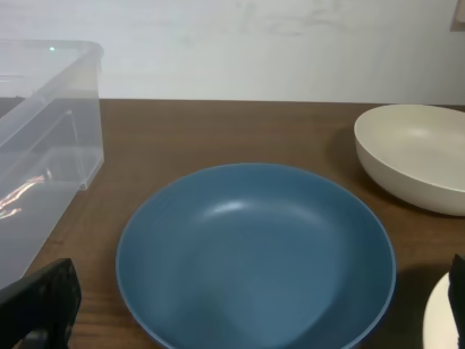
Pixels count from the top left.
the container at [0, 131] distance (gripper tips):
22.1 cm
